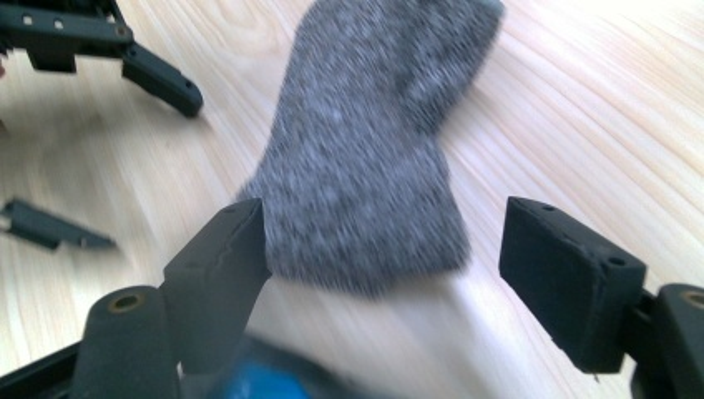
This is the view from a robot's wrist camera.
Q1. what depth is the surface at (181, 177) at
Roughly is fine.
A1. Around 18 centimeters

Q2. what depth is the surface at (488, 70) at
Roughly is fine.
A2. Around 19 centimeters

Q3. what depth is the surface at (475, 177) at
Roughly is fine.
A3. Around 17 centimeters

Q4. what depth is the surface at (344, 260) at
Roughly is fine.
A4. Around 14 centimeters

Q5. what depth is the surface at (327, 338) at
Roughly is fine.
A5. Around 14 centimeters

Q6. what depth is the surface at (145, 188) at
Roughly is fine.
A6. Around 18 centimeters

